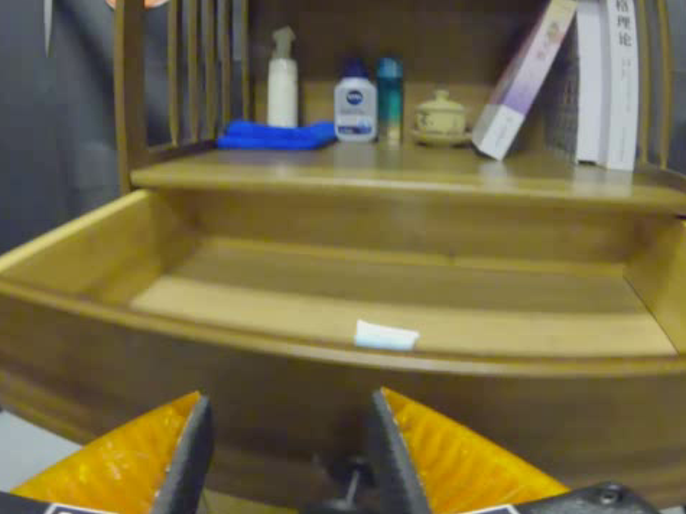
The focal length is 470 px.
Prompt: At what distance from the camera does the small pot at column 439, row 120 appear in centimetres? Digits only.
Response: 59.3

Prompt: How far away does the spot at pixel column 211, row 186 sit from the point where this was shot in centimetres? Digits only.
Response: 39.3

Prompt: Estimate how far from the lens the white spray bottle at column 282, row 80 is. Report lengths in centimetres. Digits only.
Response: 64.4

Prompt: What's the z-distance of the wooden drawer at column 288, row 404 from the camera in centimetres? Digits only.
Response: 17.8

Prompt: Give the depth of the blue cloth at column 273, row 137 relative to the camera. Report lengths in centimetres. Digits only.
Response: 57.8

